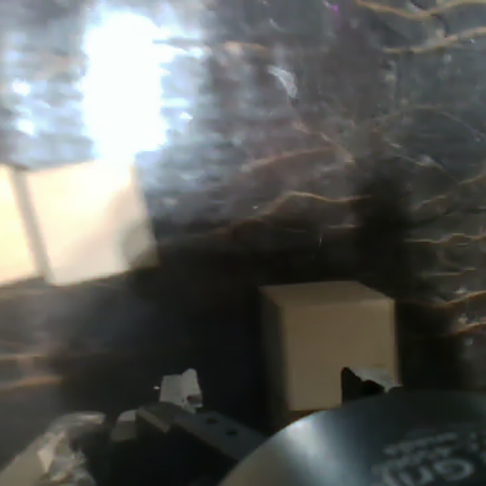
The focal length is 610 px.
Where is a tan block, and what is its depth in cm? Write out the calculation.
Pixel: (96, 240)
Endpoints: (80, 164), (104, 276)
Span in pixels = sqrt((104 - 80)**2 + (276 - 164)**2) = 115 px
Real span ~ 4.8 cm
Distance = focal length * real span / span in pixels = 610 * 4.8 / 115 = 25.5 cm
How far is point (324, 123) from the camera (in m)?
0.30
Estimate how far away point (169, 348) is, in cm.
31.9
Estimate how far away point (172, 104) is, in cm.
30.0
